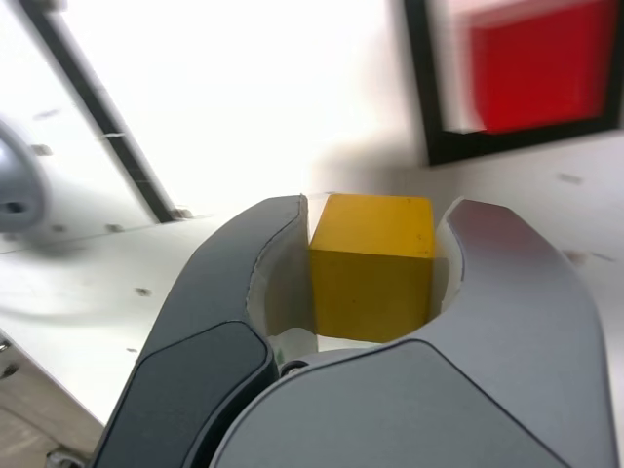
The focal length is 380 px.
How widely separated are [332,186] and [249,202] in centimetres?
5.7

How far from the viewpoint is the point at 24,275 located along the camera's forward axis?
1.136ft

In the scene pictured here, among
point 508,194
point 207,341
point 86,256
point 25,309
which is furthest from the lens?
point 25,309

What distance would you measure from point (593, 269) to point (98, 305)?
0.393 m

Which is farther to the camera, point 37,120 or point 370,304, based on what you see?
point 37,120

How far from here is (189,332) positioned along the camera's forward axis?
0.245 ft

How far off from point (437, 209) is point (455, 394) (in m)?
0.185

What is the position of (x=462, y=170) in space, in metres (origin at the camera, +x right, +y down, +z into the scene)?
(0.085, -0.036, 0.210)

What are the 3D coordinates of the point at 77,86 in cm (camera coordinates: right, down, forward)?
(-13.7, -8.8, 22.3)

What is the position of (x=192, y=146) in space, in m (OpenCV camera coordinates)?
(-0.071, -0.054, 0.233)

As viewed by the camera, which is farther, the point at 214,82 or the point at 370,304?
the point at 214,82

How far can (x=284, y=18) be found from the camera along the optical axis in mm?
182

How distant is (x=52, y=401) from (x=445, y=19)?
2821 mm

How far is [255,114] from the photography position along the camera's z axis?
21.3 centimetres

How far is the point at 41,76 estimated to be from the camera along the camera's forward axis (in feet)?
0.735

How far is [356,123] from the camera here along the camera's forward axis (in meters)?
0.205

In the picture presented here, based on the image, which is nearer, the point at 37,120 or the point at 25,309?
the point at 37,120

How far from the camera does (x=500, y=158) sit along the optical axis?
20.2 centimetres

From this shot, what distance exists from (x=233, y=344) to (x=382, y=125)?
163 millimetres

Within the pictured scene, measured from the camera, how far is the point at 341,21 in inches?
7.01

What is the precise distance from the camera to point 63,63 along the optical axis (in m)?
0.216

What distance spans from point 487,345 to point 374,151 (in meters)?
0.165

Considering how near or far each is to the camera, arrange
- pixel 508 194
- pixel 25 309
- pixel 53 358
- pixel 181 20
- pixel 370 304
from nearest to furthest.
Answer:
pixel 370 304, pixel 181 20, pixel 508 194, pixel 25 309, pixel 53 358
